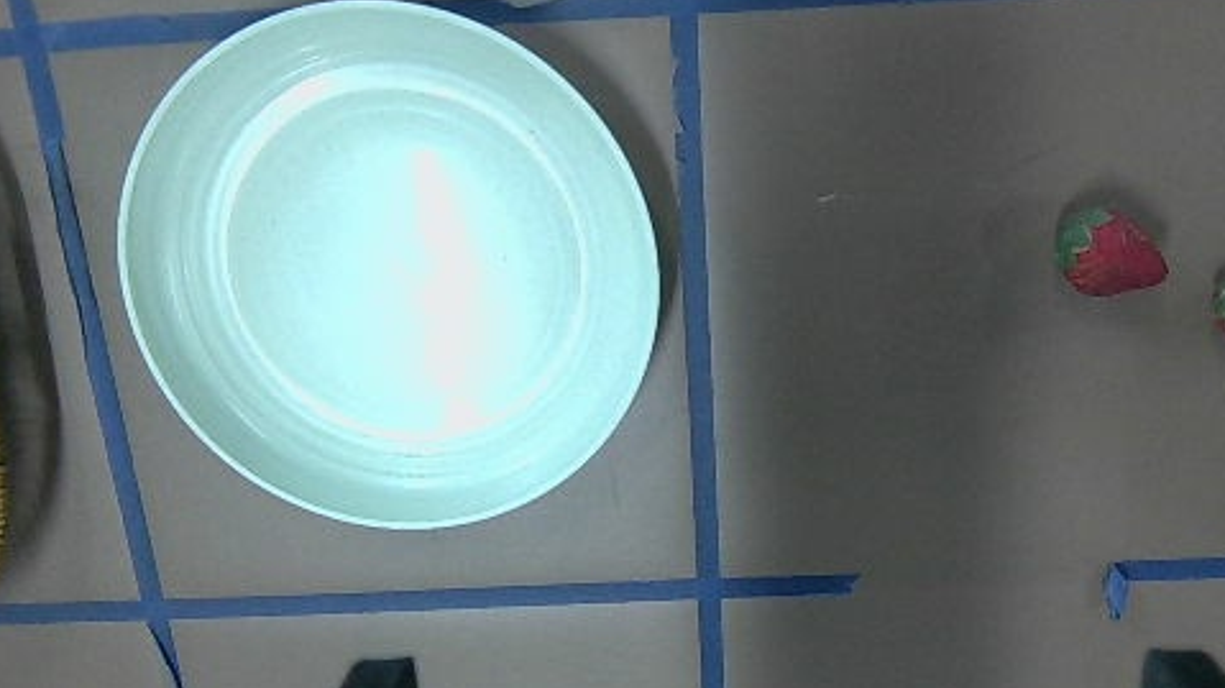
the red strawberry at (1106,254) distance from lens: 42.5 centimeters
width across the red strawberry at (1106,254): 3.5 centimeters
